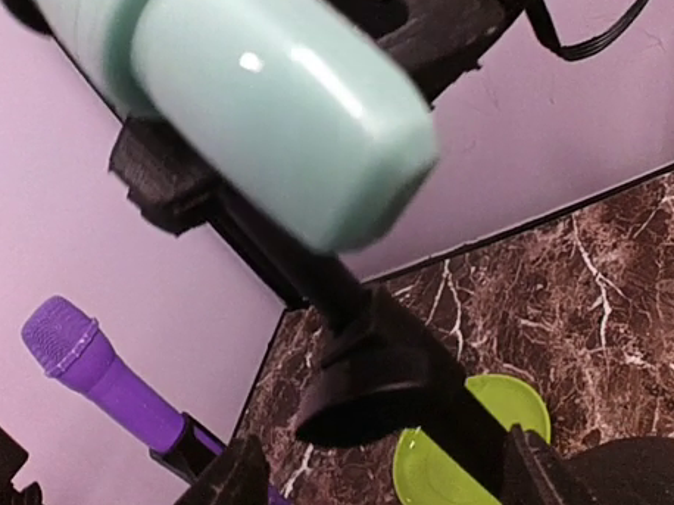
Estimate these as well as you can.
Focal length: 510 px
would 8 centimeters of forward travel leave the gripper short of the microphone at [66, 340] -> Yep.
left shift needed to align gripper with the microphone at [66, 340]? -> Yep.
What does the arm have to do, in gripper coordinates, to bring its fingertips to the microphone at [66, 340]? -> 18.2 centimeters to the left, 9.4 centimeters down, 12.9 centimeters forward.
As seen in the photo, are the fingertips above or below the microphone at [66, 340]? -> Below.
